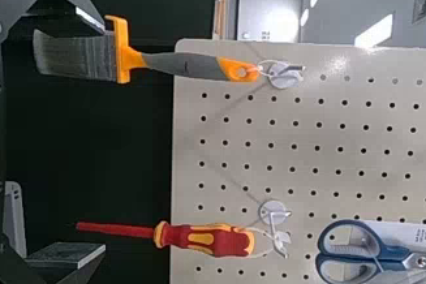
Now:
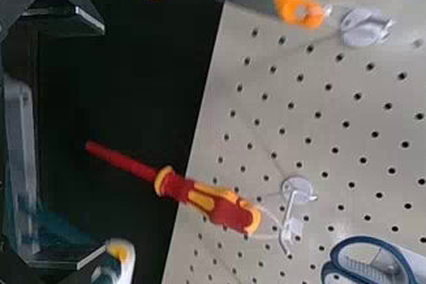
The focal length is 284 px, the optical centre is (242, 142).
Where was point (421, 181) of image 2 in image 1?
[361, 173]
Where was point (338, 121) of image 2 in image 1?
[287, 146]
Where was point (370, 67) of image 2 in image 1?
[298, 100]
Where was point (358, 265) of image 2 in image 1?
[341, 247]
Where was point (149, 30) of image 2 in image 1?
[110, 113]
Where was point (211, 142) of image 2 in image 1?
[189, 194]
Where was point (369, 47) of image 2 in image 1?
[293, 86]
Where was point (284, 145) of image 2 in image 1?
[251, 177]
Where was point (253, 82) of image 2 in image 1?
[212, 134]
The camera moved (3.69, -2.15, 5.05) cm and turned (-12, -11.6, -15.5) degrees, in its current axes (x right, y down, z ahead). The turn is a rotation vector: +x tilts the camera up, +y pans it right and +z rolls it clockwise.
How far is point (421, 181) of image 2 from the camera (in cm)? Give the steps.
Match in image 1: (361, 173)
Lens distortion: small
With the camera's turn undone = (361, 173) rotated by (12, 11.6, 15.5) degrees = (427, 156)
Shift in y = 156 - 181 = -25 px
Pixels from centre = 156 - 142 = 14 px
Depth = (focal length * move down - pixels from centre * move ahead) / shift = (284 * (-2.15) - 14 * 5.05) / (-25) = (-610.6 - 70.7) / (-25) = -681.3 / (-25) = 27.3 cm
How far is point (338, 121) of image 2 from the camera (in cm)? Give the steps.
Match in image 1: (287, 146)
Lens distortion: small
With the camera's turn undone = (287, 146) rotated by (12, 11.6, 15.5) degrees = (355, 106)
Shift in x = 355 - 338 = 17 px
Pixels from centre = 355 - 242 = 113 px
Depth = (focal length * move right - pixels from centre * move ahead) / shift = (284 * 3.69 - 113 * 5.05) / 17 = (1047.96 - 570.65) / 17 = 477.31 / 17 = 28.1 cm
